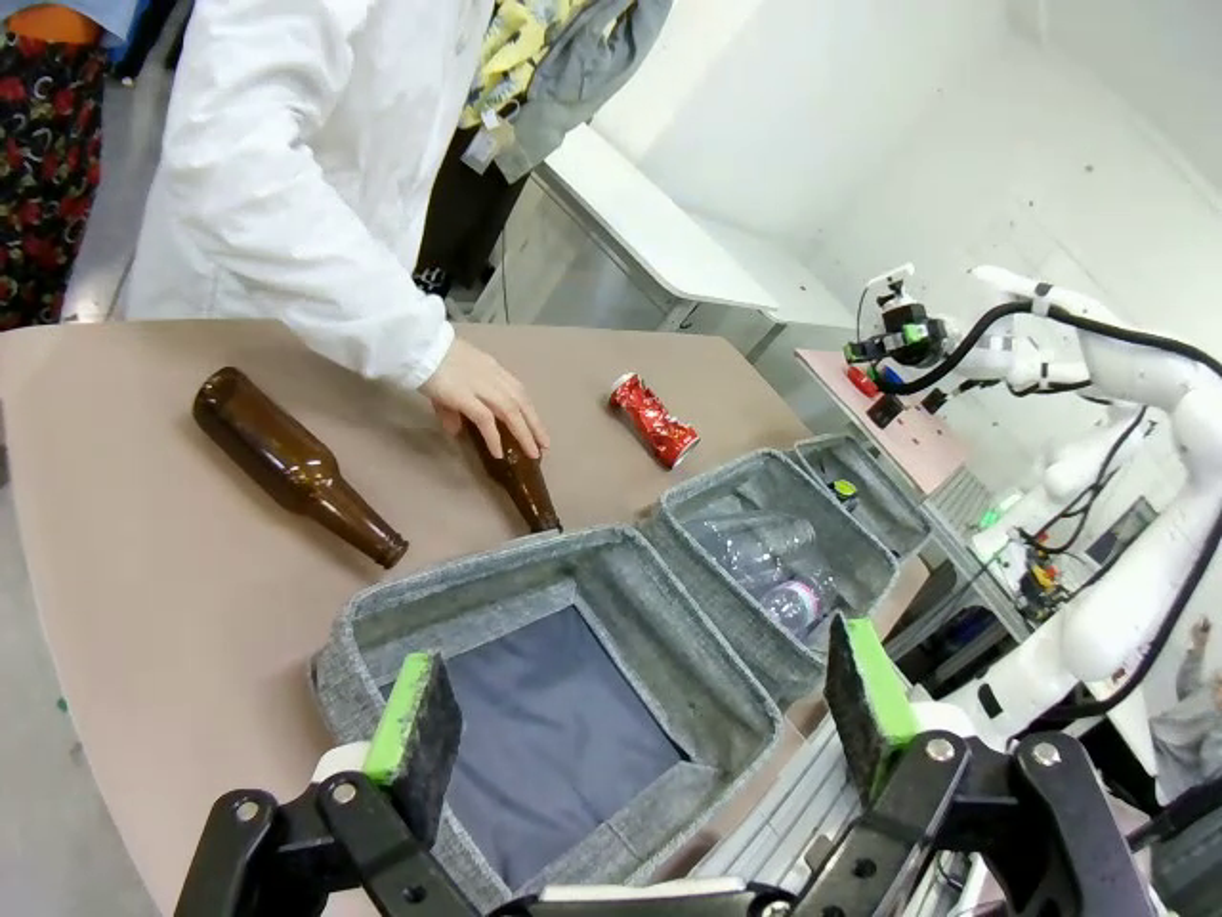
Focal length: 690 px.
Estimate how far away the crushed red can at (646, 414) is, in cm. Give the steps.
Real size ≈ 12.1 cm
Edges: (615, 383), (685, 453)
Apparent size = sqrt((685 - 615)^2 + (453 - 383)^2) = 99 px
Depth = focal length * real size / apparent size = 690 * 12.1 / 99 = 84.3 cm
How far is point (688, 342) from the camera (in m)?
1.163
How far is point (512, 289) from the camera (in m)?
2.534
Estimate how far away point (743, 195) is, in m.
2.898
